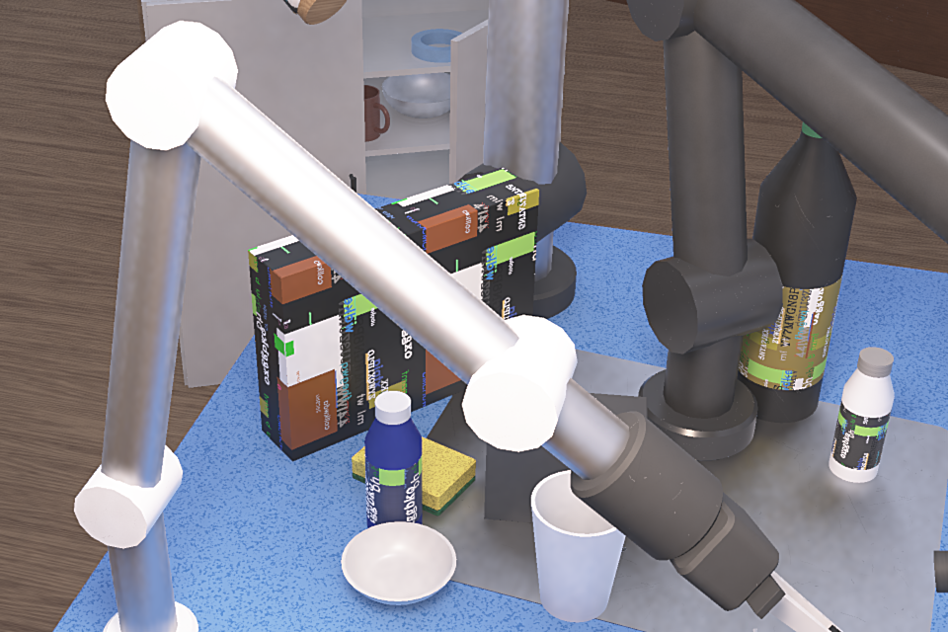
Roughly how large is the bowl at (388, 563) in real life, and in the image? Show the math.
Real size ~ 9.5 cm
Edges: (342, 563), (455, 563)
Size in pixels = 455 - 342 = 113 px
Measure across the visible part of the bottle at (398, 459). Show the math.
Real size ~ 4.8 cm
Edges: (365, 459), (422, 459)
Size in pixels = 422 - 365 = 57 px
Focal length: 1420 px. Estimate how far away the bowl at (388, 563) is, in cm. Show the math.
Distance = focal length * real size / size in pixels = 1420 * 9.5 / 113 = 119.4 cm
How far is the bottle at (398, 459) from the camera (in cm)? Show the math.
Distance = focal length * real size / size in pixels = 1420 * 4.8 / 57 = 119.6 cm
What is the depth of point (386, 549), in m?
1.22
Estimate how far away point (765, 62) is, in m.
1.09
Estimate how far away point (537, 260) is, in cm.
152.8
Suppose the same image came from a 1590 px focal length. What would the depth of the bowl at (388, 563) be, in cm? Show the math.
Distance = focal length * real size / size in pixels = 1590 * 9.5 / 113 = 133.7 cm
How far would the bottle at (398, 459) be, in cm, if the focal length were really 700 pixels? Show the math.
Distance = focal length * real size / size in pixels = 700 * 4.8 / 57 = 58.9 cm
